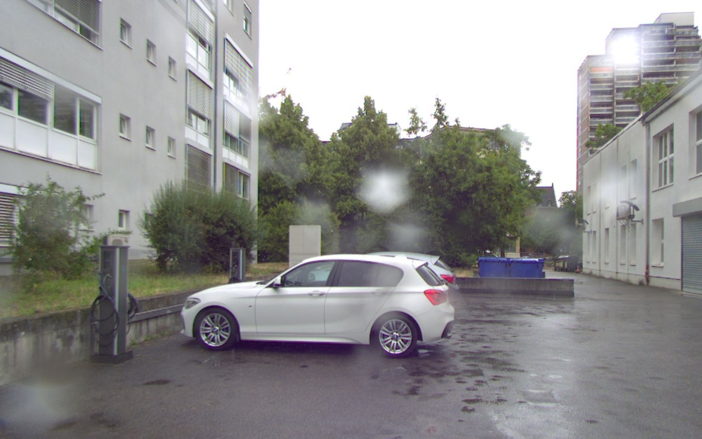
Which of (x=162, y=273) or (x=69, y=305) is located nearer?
(x=69, y=305)

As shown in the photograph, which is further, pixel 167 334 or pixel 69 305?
pixel 167 334

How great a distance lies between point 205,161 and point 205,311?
61.2ft

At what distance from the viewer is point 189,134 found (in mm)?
23864

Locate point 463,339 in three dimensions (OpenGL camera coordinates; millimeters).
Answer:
(1954, -1986, -8984)

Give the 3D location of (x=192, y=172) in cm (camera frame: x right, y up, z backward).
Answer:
(-701, 198, -2432)

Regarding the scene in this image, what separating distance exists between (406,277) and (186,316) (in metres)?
3.34

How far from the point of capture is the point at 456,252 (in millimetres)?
26144

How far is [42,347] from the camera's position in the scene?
20.8 feet

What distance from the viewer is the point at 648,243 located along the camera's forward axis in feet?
88.2

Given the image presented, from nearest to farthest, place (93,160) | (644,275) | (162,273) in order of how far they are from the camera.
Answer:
(162,273) < (93,160) < (644,275)

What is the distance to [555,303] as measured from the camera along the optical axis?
1509 cm

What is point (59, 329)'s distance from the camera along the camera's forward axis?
6606 mm

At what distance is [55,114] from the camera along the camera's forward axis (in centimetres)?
1798

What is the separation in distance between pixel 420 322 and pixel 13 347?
485cm

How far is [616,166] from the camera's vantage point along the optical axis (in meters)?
33.0

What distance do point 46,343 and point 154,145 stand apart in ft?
49.9

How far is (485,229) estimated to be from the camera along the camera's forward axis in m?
26.3

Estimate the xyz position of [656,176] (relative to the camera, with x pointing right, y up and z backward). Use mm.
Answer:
(15668, 2144, -26424)

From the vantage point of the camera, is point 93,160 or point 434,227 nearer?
point 93,160

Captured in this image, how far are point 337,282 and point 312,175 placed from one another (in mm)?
35395

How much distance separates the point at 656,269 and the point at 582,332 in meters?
19.3

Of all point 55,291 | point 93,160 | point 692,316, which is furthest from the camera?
point 93,160
